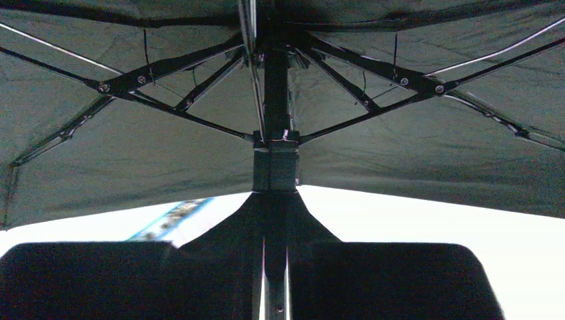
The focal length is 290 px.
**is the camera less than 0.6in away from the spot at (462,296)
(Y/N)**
N

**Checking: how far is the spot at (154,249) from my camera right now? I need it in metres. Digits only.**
0.034

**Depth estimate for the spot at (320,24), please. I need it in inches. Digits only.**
7.8

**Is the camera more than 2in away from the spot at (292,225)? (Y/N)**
Y

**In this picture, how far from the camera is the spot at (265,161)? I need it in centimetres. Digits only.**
13.5

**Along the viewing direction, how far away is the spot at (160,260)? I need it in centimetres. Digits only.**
3.5

